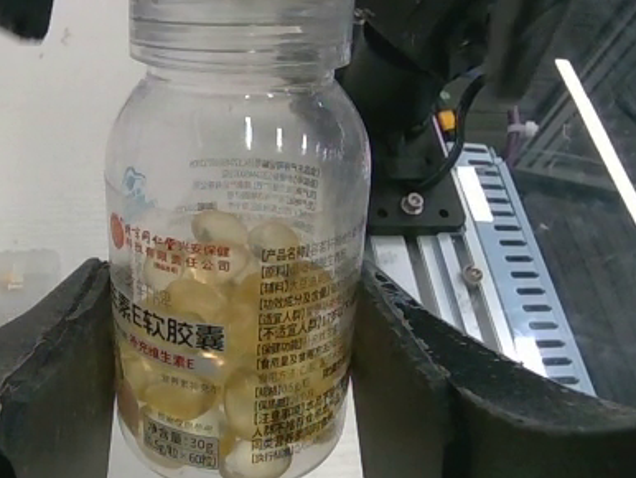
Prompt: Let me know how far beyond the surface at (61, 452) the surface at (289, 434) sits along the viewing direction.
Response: approximately 0.029 m

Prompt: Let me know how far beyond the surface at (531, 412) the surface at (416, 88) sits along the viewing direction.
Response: approximately 0.309 m

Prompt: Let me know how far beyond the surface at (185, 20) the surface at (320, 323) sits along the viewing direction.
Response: approximately 0.023 m

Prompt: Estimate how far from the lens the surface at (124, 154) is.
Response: approximately 0.107 m

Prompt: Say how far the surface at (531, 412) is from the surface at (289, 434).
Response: approximately 0.062 m

